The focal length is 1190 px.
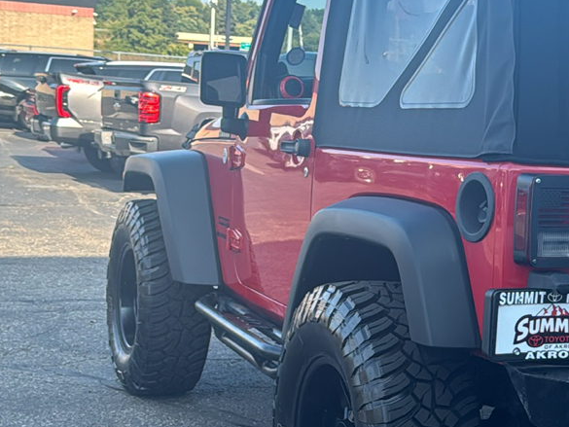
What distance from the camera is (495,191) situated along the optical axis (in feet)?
10.2

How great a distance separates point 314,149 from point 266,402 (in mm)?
2160

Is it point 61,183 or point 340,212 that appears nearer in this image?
point 340,212

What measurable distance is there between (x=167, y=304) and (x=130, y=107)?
33.2 ft

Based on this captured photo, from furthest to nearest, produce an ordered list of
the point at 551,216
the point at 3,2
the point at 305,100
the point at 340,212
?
1. the point at 3,2
2. the point at 305,100
3. the point at 340,212
4. the point at 551,216

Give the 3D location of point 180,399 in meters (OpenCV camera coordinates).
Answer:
(-0.53, 0.96, 6.16)

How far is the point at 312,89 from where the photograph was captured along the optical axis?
14.7 feet

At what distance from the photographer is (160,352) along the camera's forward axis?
5.89m

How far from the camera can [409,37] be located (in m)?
3.84

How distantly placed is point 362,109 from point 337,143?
19 cm

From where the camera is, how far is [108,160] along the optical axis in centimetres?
1833

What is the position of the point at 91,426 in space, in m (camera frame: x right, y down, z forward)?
(-0.89, 0.99, 5.61)

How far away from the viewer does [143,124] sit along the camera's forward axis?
50.7 ft

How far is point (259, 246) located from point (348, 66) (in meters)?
1.09

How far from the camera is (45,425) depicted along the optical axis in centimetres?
561

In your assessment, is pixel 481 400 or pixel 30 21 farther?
pixel 30 21

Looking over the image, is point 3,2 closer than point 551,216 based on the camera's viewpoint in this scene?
No

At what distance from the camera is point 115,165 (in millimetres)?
18377

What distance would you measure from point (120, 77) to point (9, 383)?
1317 cm

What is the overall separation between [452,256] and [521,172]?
1.10 feet

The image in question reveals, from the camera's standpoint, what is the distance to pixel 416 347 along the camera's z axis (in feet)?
11.2

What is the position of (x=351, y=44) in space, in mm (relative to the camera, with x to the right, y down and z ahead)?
(239, -596, 4216)

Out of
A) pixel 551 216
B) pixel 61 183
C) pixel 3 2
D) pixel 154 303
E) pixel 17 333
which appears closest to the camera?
pixel 551 216
